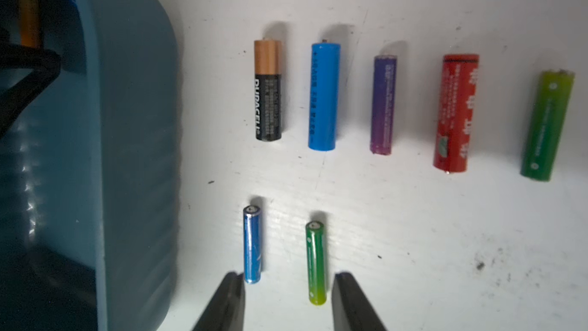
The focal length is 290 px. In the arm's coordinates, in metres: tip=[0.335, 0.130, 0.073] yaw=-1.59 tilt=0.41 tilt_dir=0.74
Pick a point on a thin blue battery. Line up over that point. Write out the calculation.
Thin blue battery: at (252, 244)
Spot straight below the gripper: (317, 202)
Offset right in the picture ≈ -0.037 m
Offset up in the picture ≈ -0.027 m
Picture right, in the arm's axes = (cos(yaw), sin(yaw)) = (cos(-1.59), sin(-1.59)) = (-0.019, -1.000)
Picture up, in the arm's axes = (-sin(yaw), cos(yaw)) = (1.000, -0.019)
Move = offset right · picture right + offset up · picture up = -0.037 · (-0.019, -1.000) + (-0.027) · (1.000, -0.019) = (-0.026, 0.038) m
Goal = tip + move = (0.335, 0.130) + (-0.026, 0.038) = (0.309, 0.168) m
Distance to move = √((-0.026)² + 0.038²) = 0.046 m
Already lined up (within 0.02 m)? 0.046 ≥ 0.02, so no
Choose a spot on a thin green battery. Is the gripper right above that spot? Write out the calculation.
Thin green battery: at (316, 261)
Spot straight below the gripper: (317, 202)
Offset right in the picture ≈ 0.001 m
Offset up in the picture ≈ -0.029 m
Picture right, in the arm's axes = (cos(yaw), sin(yaw)) = (cos(-1.59), sin(-1.59)) = (-0.019, -1.000)
Picture up, in the arm's axes = (-sin(yaw), cos(yaw)) = (1.000, -0.019)
Move = offset right · picture right + offset up · picture up = 0.001 · (-0.019, -1.000) + (-0.029) · (1.000, -0.019) = (-0.029, 0.000) m
Goal = tip + move = (0.335, 0.130) + (-0.029, 0.000) = (0.306, 0.130) m
Distance to move = √((-0.029)² + 0.000²) = 0.029 m
Lined up (within 0.02 m)? 0.029 ≥ 0.02, so no
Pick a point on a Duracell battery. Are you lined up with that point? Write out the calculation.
Duracell battery: at (267, 90)
Spot straight below the gripper: (317, 202)
Offset right in the picture ≈ -0.025 m
Offset up in the picture ≈ 0.058 m
Picture right, in the arm's axes = (cos(yaw), sin(yaw)) = (cos(-1.59), sin(-1.59)) = (-0.019, -1.000)
Picture up, in the arm's axes = (-sin(yaw), cos(yaw)) = (1.000, -0.019)
Move = offset right · picture right + offset up · picture up = -0.025 · (-0.019, -1.000) + 0.058 · (1.000, -0.019) = (0.058, 0.024) m
Goal = tip + move = (0.335, 0.130) + (0.058, 0.024) = (0.393, 0.154) m
Distance to move = √(0.058² + 0.024²) = 0.063 m
Lined up (within 0.02 m)? 0.063 ≥ 0.02, so no
